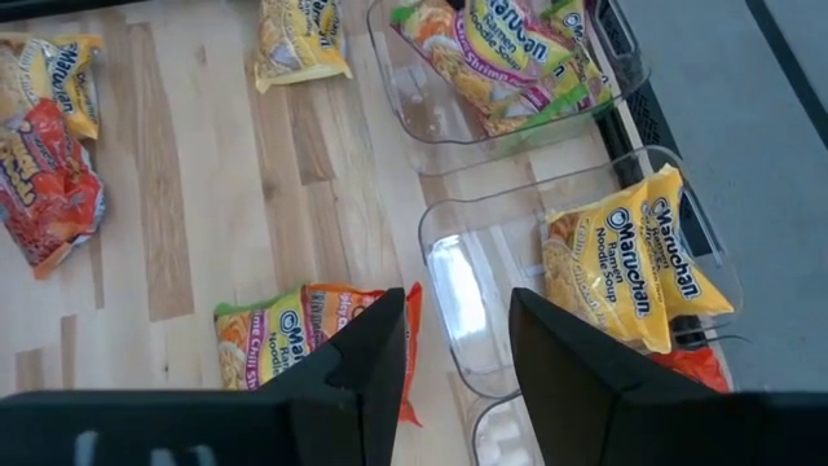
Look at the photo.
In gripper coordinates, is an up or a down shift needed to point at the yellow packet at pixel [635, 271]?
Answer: down
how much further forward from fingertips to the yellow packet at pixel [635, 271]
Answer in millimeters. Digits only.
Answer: 229
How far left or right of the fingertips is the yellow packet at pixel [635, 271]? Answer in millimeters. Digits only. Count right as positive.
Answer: 176
